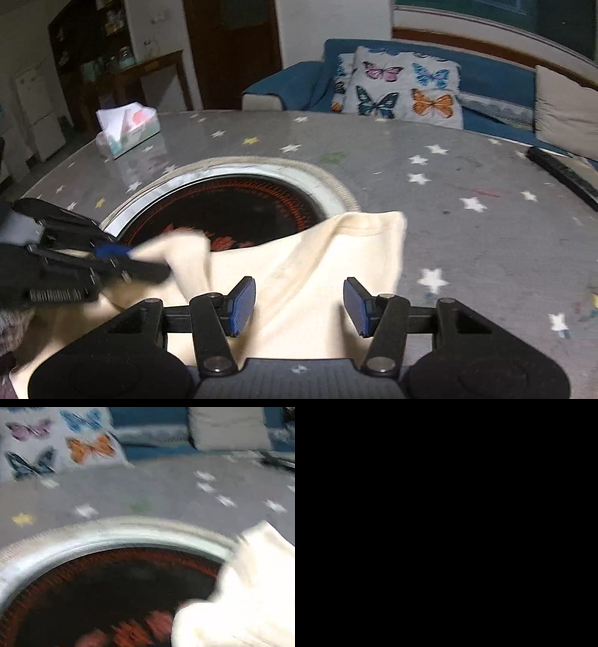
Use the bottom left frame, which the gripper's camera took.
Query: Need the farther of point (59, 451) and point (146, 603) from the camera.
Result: Point (59, 451).
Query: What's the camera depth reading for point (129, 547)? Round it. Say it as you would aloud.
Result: Twenty-nine centimetres.
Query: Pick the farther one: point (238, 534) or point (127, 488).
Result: Point (127, 488).
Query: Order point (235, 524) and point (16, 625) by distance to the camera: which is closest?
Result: Point (16, 625).
